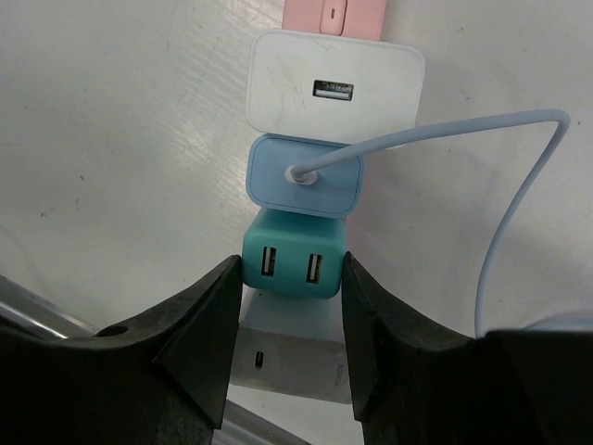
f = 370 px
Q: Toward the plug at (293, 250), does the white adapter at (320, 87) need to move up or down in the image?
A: down
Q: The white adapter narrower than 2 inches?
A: Yes
